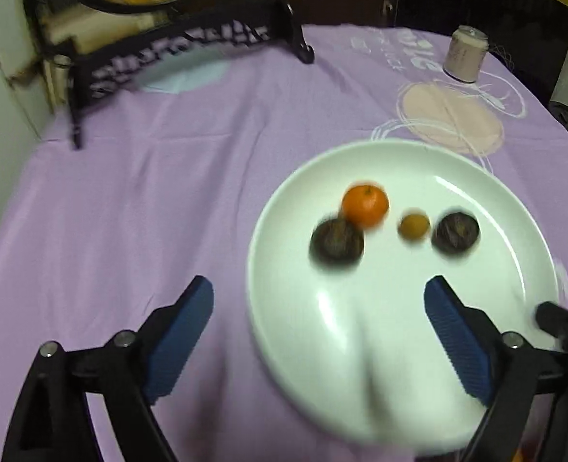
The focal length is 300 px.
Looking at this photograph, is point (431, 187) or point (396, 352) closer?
point (396, 352)

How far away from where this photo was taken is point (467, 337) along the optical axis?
0.074 m

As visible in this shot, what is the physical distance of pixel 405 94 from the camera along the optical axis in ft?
1.183

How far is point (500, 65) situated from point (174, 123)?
62.6 cm

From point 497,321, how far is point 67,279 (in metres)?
0.377

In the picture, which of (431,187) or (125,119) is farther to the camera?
(125,119)

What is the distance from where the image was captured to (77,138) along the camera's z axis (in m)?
0.323

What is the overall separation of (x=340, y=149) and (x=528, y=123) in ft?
1.126

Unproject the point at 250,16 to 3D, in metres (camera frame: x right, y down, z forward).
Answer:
(-0.063, -0.329, 0.377)

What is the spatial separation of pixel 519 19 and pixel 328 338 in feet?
4.975

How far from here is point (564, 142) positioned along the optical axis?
29.4cm

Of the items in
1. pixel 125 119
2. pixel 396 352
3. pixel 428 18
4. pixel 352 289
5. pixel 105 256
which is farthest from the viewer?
pixel 428 18

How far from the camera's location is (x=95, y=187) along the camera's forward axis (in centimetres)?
28.8

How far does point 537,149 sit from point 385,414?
389mm

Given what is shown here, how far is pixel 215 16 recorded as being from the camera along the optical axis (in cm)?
34.9

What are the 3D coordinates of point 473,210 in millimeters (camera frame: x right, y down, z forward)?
(177, -15, 239)

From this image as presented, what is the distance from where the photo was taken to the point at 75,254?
0.241m

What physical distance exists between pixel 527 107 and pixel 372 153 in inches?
14.11

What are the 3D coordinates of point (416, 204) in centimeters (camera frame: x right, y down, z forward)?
(11.9, -2.3, 25.0)

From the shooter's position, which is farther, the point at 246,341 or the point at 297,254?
the point at 297,254

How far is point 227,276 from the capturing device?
0.227 meters

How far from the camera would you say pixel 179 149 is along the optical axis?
12.22 inches

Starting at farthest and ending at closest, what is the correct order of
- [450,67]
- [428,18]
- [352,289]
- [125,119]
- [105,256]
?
[428,18] > [450,67] > [125,119] > [105,256] > [352,289]
